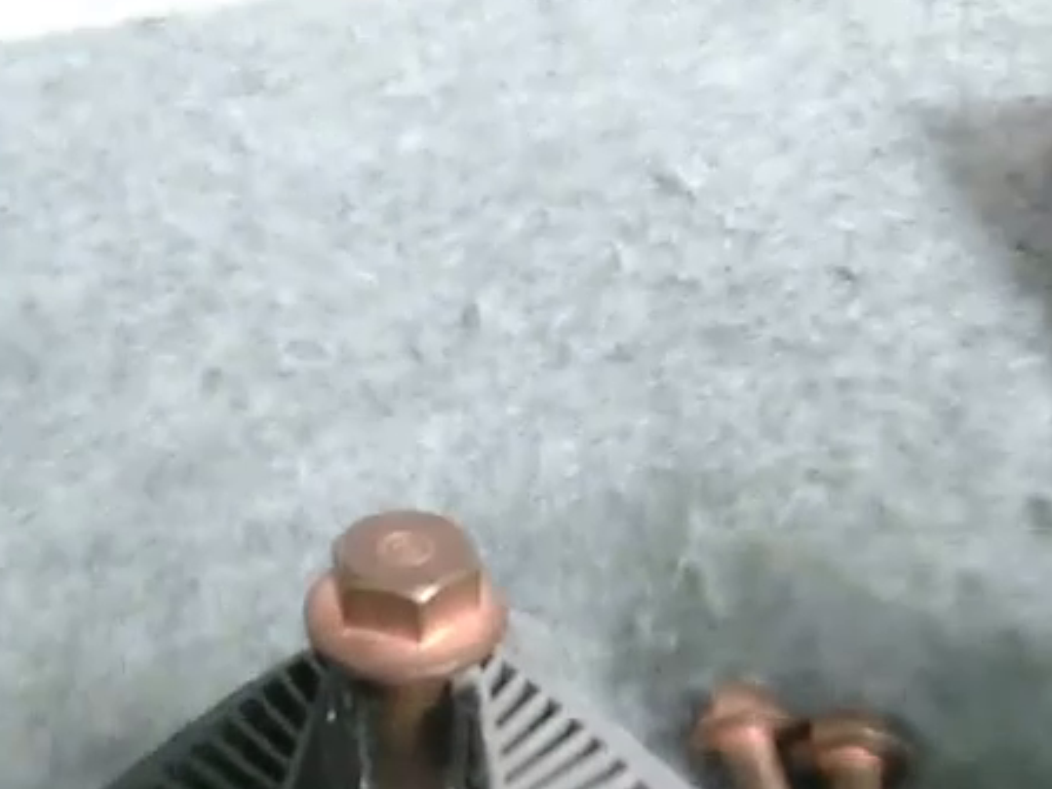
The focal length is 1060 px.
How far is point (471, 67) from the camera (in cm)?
34.8
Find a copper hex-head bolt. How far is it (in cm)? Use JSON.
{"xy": [853, 750], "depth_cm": 17.7}
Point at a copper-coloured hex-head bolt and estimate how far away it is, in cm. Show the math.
Pixel: (408, 608)
Edge pixels: (309, 597), (497, 597)
Size in the image = 497 - 309 = 188 px
Physical size ~ 1.9 cm
Distance from the camera = focal length * physical size / size in the image = 1060 * 1.9 / 188 = 10.7 cm
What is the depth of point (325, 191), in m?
0.31
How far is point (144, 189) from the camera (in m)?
0.32
